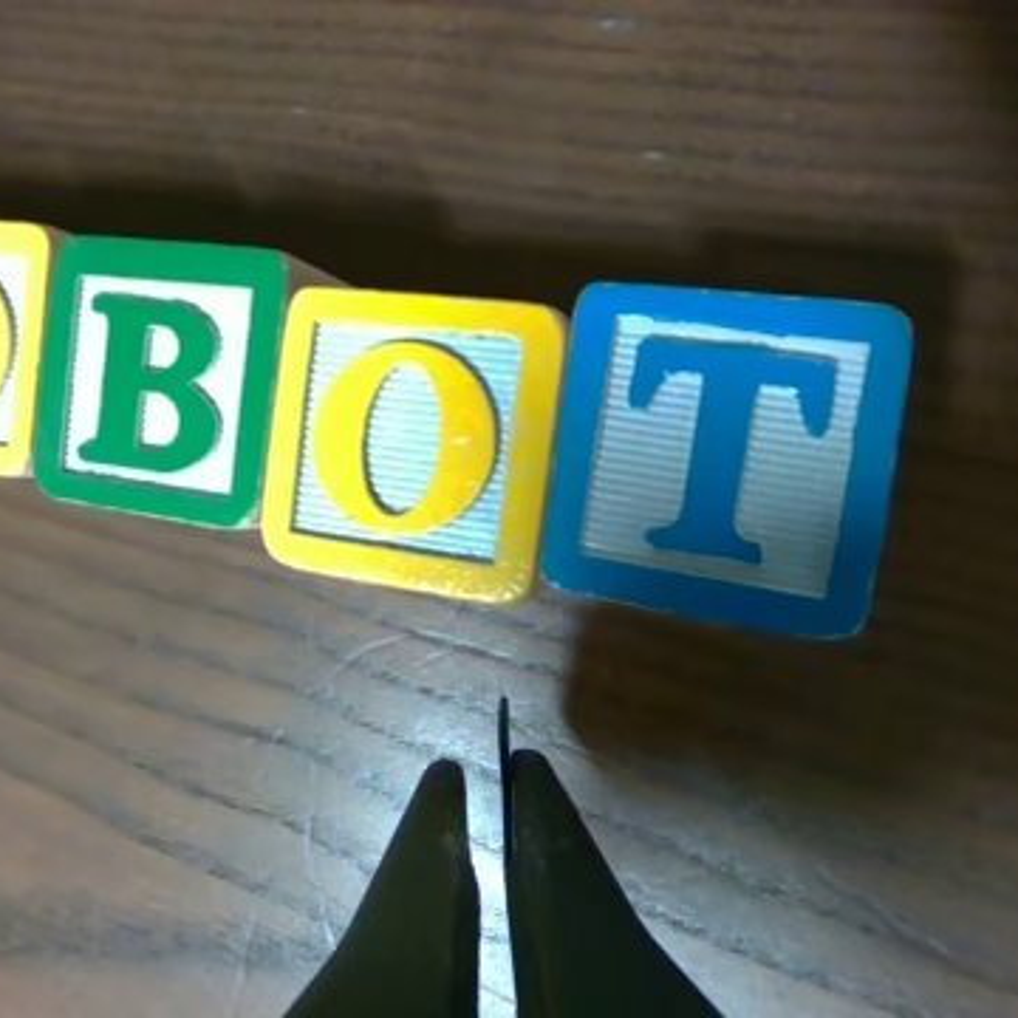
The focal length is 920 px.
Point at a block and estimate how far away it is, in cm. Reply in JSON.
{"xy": [733, 408], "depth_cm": 8.5}
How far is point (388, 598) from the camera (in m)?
0.128
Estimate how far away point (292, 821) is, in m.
0.133
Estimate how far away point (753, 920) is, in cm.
11.4
